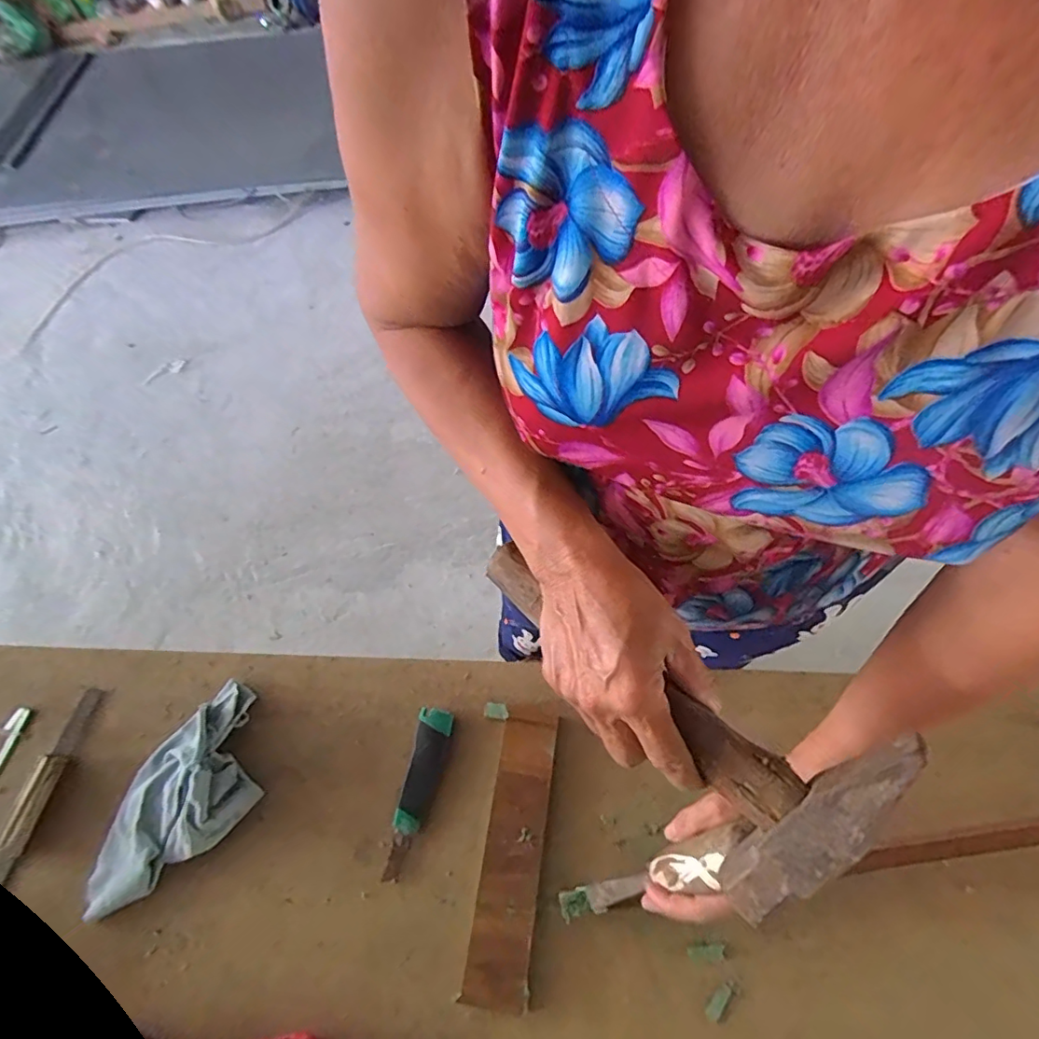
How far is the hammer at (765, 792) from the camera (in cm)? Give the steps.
Edge pixels: (486, 574), (917, 779)
Actual size across the view ≈ 28.0 cm
Size in the image = sqrt((917 - 486)^2 + (779 - 574)^2) = 477 px
Focal length ≈ 540 px
Distance from the camera = focal length * actual size / size in the image = 540 * 28.0 / 477 = 31.7 cm
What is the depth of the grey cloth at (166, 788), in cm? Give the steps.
Edge pixels: (248, 687), (83, 920)
Actual size across the view ≈ 30.7 cm
Size in the image = sqrt((248 - 83)^2 + (920 - 687)^2) = 286 px
Distance from the camera = focal length * actual size / size in the image = 540 * 30.7 / 286 = 58.0 cm
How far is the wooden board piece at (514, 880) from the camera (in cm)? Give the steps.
Edge pixels: (541, 716), (491, 1010)
Actual size across the view ≈ 30.6 cm
Size in the image = sqrt((541 - 491)^2 + (1010 - 716)^2) = 298 px
Distance from the camera = focal length * actual size / size in the image = 540 * 30.6 / 298 = 55.4 cm
